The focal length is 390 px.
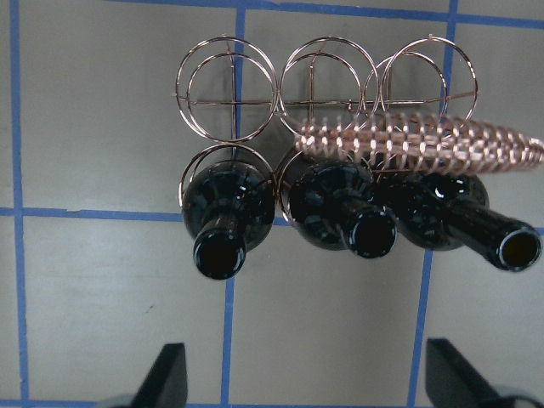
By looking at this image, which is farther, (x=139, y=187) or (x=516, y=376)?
(x=516, y=376)

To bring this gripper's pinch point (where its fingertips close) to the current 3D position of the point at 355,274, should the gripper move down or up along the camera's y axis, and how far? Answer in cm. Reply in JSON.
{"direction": "down", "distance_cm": 2.9}

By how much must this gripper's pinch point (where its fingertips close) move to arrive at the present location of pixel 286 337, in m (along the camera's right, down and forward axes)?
(0.001, 0.107, 0.323)

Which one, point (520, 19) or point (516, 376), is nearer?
point (520, 19)

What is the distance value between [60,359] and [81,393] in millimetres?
51

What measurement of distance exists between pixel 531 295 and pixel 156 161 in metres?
0.49

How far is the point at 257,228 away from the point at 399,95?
0.863 ft

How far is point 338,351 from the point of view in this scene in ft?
1.60

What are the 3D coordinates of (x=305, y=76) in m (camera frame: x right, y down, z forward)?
(0.032, -0.140, 0.439)

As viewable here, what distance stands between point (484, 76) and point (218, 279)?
0.41 meters

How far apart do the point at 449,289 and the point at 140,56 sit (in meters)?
0.45

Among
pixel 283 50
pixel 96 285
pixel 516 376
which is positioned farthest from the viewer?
pixel 516 376

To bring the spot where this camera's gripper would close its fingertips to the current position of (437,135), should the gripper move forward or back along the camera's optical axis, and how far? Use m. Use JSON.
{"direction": "back", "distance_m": 0.022}

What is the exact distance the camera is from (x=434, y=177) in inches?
11.72

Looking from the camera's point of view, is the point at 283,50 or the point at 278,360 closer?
the point at 283,50

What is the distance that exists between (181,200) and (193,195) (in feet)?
0.55

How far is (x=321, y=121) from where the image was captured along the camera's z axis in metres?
0.45

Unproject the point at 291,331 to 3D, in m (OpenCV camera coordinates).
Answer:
(0.018, 0.160, 0.482)

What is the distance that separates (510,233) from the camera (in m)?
0.21

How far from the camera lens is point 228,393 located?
1.609 ft

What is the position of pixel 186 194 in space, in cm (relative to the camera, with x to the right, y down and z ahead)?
(-6.8, -0.5, 29.7)

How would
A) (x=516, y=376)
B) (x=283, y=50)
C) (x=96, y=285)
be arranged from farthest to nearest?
(x=516, y=376) > (x=96, y=285) > (x=283, y=50)

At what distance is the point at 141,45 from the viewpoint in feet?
1.40

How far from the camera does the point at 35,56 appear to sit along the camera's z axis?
424 millimetres

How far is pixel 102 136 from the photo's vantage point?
43.9cm

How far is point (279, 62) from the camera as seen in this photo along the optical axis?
0.44 metres

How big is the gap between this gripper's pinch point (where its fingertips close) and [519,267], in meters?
0.14
